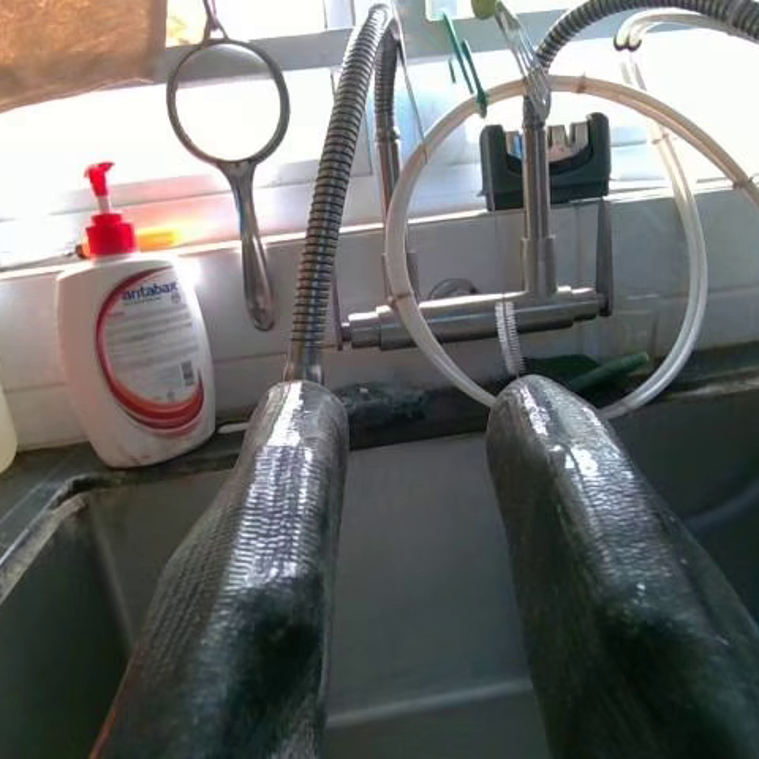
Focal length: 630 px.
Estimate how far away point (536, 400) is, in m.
0.089
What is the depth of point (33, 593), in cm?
32.6
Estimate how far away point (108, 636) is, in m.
0.407
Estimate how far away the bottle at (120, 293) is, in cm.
40.3
